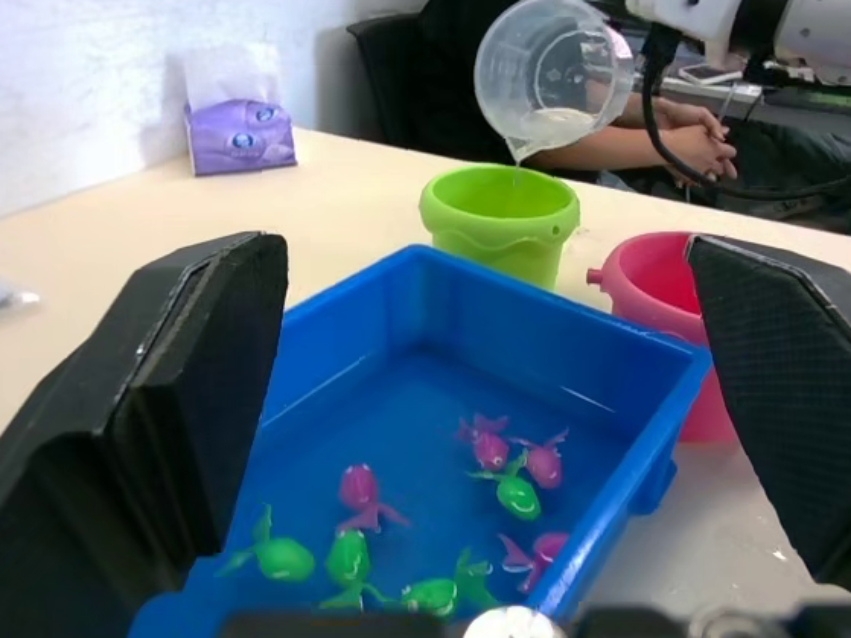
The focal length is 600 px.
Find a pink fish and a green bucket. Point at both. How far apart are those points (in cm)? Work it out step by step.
Pink fish: at (360, 489), depth ≈ 27.4 cm
Green bucket: at (465, 215), depth ≈ 38.2 cm
Difference across the image ≈ 14.7 cm
Depth difference = 38.2 - 27.4 = 10.8 cm
Total distance = sqrt(difference across the image^2 + depth difference^2) = sqrt(14.7^2 + 10.8^2) = 18.2 cm
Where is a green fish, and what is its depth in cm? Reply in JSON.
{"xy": [285, 559], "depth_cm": 24.0}
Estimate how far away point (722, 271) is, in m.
0.088
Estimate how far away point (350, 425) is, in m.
0.322
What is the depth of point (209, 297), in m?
0.067
